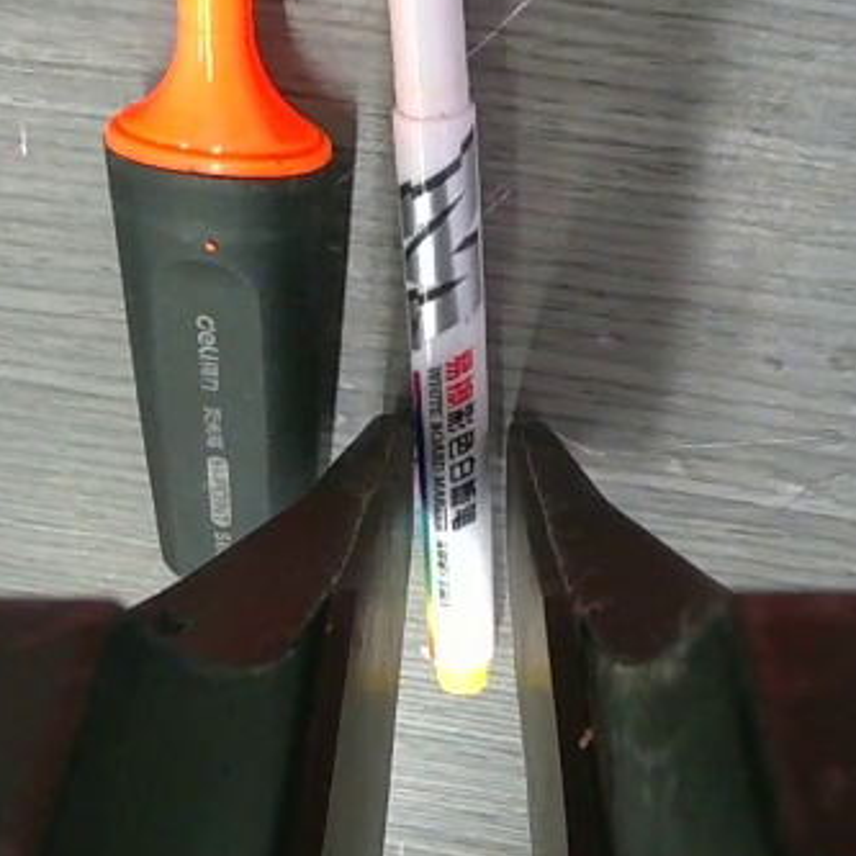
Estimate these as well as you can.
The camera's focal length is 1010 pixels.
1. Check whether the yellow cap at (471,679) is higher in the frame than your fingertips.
no
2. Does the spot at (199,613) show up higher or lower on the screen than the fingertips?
lower
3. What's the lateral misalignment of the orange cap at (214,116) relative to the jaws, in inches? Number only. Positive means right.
-1.1
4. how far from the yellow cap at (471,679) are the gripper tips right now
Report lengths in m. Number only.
0.043
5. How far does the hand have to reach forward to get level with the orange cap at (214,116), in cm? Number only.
0.9
